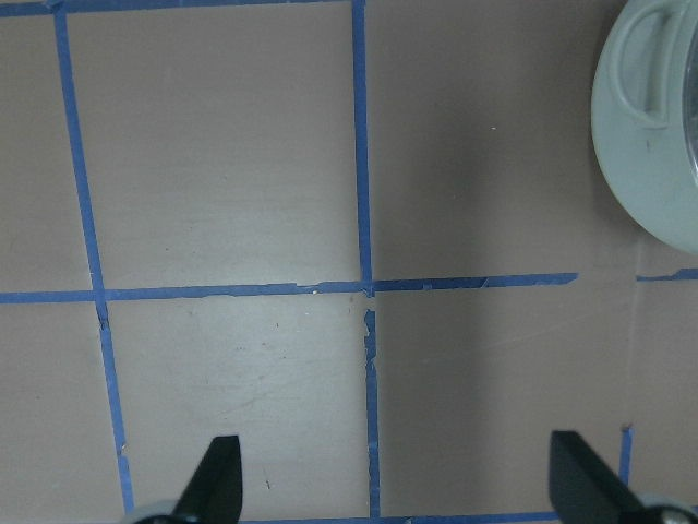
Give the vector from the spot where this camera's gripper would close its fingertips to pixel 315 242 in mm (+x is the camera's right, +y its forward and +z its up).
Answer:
(-45, 276, 74)

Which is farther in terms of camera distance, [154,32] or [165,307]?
[165,307]

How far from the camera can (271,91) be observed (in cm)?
41.0

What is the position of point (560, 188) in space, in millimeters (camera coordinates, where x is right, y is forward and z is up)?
(174, 424, 61)

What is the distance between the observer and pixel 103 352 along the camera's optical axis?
459 mm

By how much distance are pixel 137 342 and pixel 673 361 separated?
0.485 m

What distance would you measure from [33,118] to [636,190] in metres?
0.486

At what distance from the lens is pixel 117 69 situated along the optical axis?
16.03 inches

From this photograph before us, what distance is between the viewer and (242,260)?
440mm

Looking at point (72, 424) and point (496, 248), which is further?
point (72, 424)

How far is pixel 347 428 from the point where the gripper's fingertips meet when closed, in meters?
0.328

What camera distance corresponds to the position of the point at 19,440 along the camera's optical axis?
47.8cm

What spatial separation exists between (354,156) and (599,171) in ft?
0.671

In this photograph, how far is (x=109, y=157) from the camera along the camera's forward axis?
42.2 cm

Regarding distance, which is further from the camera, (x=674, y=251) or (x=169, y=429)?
(x=169, y=429)

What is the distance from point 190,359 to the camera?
0.460 metres

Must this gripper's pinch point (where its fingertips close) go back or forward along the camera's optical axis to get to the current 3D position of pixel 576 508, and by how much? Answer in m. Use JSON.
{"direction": "back", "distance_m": 0.033}

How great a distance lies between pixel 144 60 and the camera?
406 mm

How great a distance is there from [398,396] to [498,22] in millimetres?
329

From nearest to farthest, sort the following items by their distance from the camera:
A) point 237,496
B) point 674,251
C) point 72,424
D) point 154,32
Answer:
point 237,496 < point 154,32 < point 674,251 < point 72,424

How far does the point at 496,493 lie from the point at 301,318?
0.840 ft

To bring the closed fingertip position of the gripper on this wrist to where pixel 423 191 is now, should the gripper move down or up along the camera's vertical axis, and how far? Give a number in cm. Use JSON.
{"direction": "up", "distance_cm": 11.7}

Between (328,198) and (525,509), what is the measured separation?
355 millimetres

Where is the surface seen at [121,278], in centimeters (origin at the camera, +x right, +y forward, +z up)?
(-20.5, 44.4, -1.6)

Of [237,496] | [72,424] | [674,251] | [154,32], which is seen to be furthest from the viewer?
[72,424]

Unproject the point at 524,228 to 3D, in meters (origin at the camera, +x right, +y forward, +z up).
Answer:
(0.146, 0.432, 0.028)

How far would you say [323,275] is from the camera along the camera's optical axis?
44.2 cm
